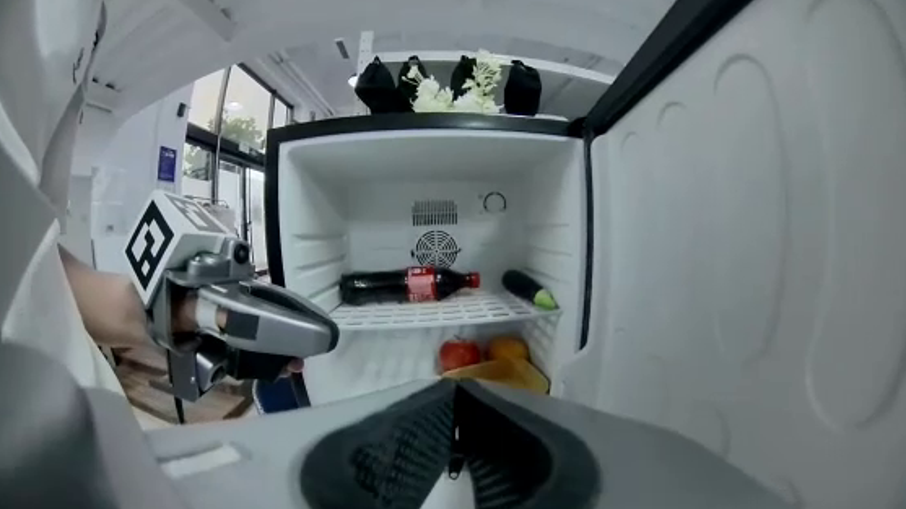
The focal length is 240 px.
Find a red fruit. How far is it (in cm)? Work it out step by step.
Position in the image: (461, 356)
Endpoints: (438, 356), (480, 356)
Size in pixels = 480 − 438 = 42 px
True size ≈ 8.2 cm
Depth = focal length × true size ÷ size in pixels = 240 × 8.2 ÷ 42 = 46.9 cm
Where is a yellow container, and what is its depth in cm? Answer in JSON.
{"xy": [521, 373], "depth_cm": 43.1}
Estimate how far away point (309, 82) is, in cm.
393.2
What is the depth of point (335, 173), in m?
0.353
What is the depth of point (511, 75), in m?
0.885
